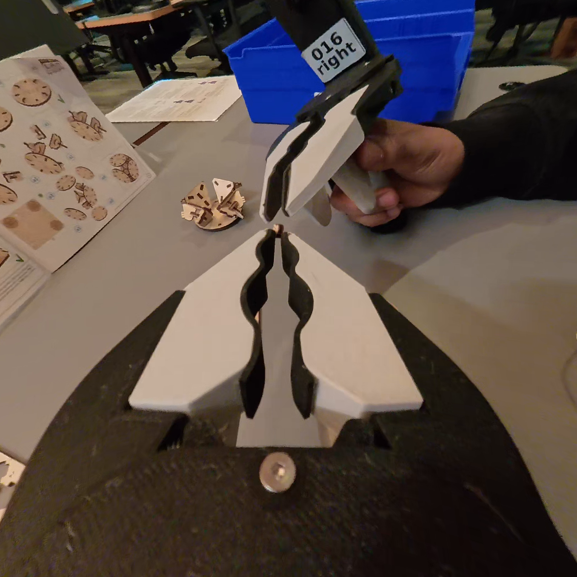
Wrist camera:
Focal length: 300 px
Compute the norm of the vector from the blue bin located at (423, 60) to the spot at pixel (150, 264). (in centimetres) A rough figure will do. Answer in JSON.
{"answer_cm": 35}
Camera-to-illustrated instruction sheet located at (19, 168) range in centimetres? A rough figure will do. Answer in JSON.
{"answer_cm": 28}
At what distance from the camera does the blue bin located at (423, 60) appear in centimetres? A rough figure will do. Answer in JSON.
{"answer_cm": 30}
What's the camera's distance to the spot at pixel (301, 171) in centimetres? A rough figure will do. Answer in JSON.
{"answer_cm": 15}
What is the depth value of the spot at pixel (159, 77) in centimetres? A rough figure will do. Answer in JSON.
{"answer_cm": 247}
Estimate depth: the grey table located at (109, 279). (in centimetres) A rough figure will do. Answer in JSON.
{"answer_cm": 29}
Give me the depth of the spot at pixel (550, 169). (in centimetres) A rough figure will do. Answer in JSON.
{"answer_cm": 24}
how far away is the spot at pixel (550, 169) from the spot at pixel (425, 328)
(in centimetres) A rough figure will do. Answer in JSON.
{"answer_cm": 17}
